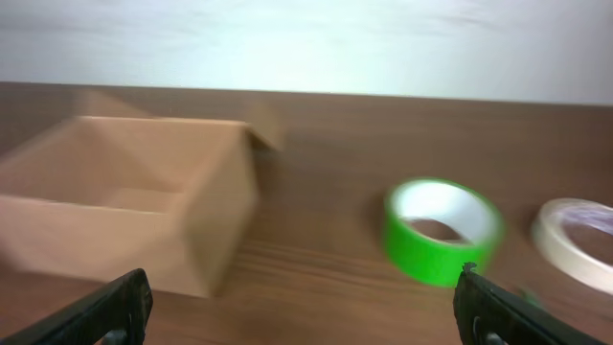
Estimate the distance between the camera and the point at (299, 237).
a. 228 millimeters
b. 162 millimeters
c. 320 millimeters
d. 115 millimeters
c.
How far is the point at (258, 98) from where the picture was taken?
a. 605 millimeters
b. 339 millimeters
a.
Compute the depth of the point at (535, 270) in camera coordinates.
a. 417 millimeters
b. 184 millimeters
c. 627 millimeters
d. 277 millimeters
d.
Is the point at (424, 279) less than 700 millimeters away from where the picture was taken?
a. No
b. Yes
b.
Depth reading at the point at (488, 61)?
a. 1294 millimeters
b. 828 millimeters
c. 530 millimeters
c.
